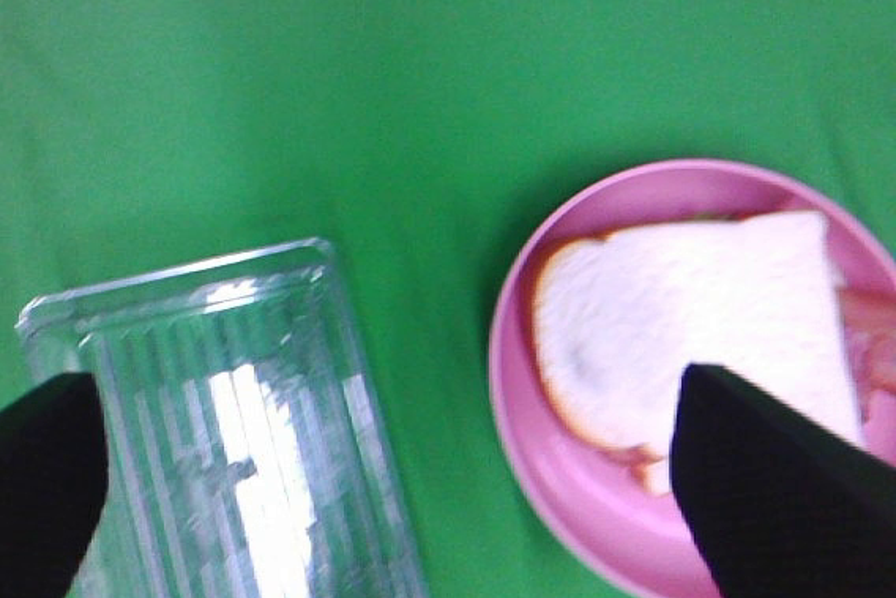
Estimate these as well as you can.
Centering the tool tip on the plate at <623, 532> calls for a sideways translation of 107 millimetres to the right.
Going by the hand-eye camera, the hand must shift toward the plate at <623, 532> down.
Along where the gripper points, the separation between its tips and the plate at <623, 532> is 174 millimetres.
